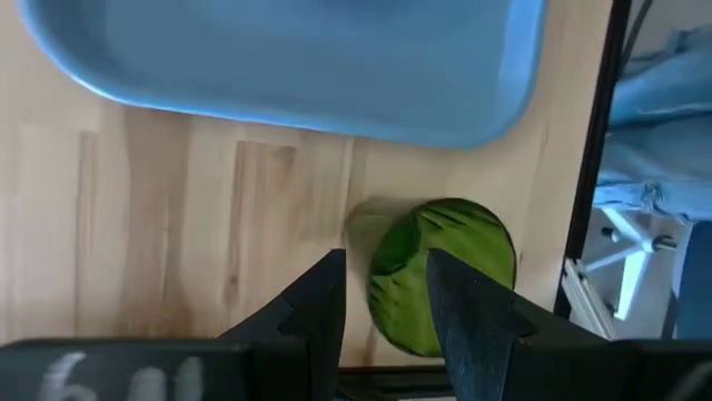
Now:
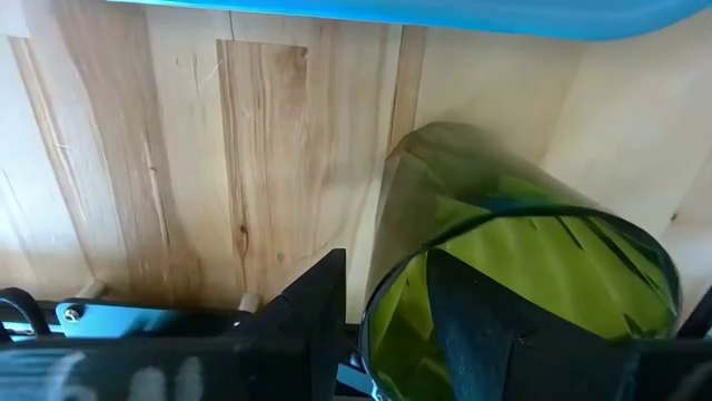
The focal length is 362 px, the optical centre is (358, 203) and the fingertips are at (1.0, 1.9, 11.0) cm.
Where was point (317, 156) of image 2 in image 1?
[297, 220]
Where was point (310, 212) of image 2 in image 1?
[289, 264]
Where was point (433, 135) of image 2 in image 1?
[377, 204]
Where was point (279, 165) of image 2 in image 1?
[269, 227]
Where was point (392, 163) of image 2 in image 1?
[353, 221]
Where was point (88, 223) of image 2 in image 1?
[91, 280]
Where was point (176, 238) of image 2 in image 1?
[172, 290]
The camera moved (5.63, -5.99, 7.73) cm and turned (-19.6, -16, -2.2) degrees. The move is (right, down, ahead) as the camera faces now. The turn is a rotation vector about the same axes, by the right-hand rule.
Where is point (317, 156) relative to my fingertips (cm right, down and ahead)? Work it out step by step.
Same point in image 1: (297, 220)
Lens distortion: small
With the camera's turn undone = (297, 220) rotated by (19.6, 16, 2.2) degrees = (401, 92)
Parallax in x = 401 - 317 = 84 px
Pixels from centre = 401 - 358 = 43 px
Depth = (focal length * move right - pixels from centre * move ahead) / parallax = (362 * 5.63 - 43 * 7.73) / 84 = (2038.06 - 332.39) / 84 = 1705.67 / 84 = 20.3 cm
Right of the camera = (x - centre x) * depth / focal length = (317 - 358) * 20.3 / 362 = -2.3 cm
Down from the camera = (y - centre y) * depth / focal length = (156 - 203) * 20.3 / 362 = -2.6 cm
From the fingertips = (right, down, depth) - fingertips = (-2.3, -2.6, 20.3) - (1.0, 1.9, 11.0) = (-3.3, -4.5, 9.3) cm
Between the fingers? no
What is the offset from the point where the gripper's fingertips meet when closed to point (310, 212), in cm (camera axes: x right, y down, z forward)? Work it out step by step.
Same point in image 1: (289, 264)
Lens distortion: small
With the camera's turn undone = (289, 264) rotated by (19.6, 16, 2.2) degrees = (392, 137)
Parallax in x = 392 - 310 = 82 px
Pixels from centre = 392 - 358 = 34 px
Depth = (focal length * move right - pixels from centre * move ahead) / parallax = (362 * 5.63 - 34 * 7.73) / 82 = (2038.06 - 262.82) / 82 = 1775.24 / 82 = 21.6 cm
Right of the camera = (x - centre x) * depth / focal length = (310 - 358) * 21.6 / 362 = -2.9 cm
Down from the camera = (y - centre y) * depth / focal length = (212 - 203) * 21.6 / 362 = 0.5 cm
From the fingertips = (right, down, depth) - fingertips = (-2.9, 0.5, 21.6) - (1.0, 1.9, 11.0) = (-3.9, -1.4, 10.6) cm
Between the fingers? no
